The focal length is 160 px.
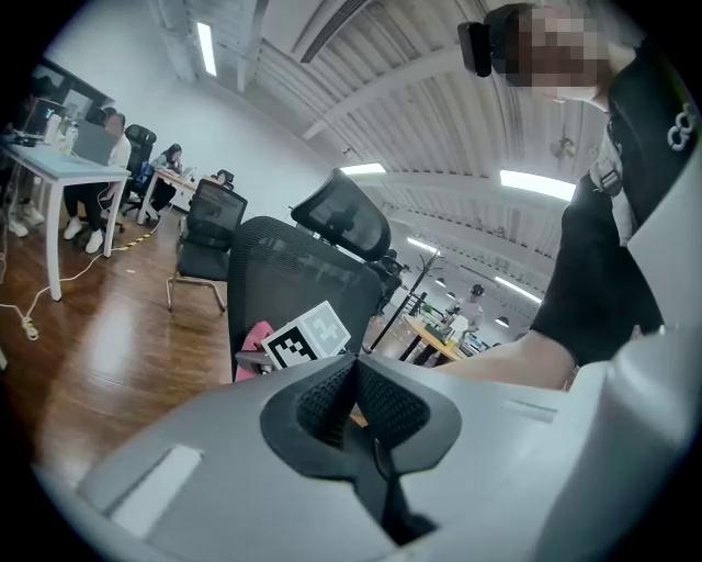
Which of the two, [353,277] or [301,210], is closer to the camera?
[301,210]

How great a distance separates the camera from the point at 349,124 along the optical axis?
233.0cm

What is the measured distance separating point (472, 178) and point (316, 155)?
3.23 metres

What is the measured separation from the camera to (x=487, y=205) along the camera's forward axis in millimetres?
2294

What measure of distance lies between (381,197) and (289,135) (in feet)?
9.62

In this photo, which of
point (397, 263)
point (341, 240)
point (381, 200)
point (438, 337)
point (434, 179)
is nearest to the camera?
point (341, 240)

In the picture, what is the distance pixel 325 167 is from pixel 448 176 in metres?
2.74

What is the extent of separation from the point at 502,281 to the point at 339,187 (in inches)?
189.02

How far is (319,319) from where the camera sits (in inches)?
8.00

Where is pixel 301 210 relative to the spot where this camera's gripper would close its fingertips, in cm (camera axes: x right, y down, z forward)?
(-11.5, -18.9, 20.6)

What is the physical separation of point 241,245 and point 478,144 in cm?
257.1

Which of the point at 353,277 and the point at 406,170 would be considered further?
the point at 406,170

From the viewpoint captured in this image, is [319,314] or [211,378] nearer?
[319,314]

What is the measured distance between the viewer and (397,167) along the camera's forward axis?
115.58 inches

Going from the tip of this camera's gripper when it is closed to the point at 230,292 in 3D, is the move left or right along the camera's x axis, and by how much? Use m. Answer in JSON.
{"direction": "left", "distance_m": 0.221}

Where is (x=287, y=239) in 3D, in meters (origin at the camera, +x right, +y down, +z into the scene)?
(-0.137, -0.078, 0.328)

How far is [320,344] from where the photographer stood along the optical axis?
18.4 centimetres

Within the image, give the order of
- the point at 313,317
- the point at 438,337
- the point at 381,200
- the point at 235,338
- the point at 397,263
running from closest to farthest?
the point at 313,317 → the point at 235,338 → the point at 438,337 → the point at 397,263 → the point at 381,200

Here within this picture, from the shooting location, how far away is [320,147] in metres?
3.20

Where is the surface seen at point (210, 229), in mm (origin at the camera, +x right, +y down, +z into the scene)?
(-1216, -399, 1120)

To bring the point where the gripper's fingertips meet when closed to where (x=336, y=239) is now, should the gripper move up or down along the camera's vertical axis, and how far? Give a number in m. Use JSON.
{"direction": "up", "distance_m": 0.159}

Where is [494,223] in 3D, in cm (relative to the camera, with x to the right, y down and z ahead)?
(270.0, -103.6, 255.9)

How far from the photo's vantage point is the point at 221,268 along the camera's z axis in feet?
3.53

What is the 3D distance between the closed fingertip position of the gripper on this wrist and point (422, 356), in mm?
1874

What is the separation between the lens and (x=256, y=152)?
255.8 cm

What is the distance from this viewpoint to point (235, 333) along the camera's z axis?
257 millimetres

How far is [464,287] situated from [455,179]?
3.21m
